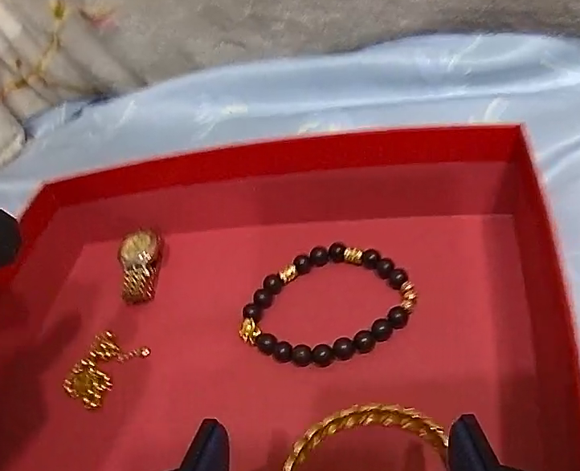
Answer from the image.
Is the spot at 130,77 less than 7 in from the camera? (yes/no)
No.

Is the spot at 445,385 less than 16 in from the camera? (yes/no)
Yes.

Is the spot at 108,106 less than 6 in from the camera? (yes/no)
No.

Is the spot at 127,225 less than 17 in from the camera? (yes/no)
Yes.

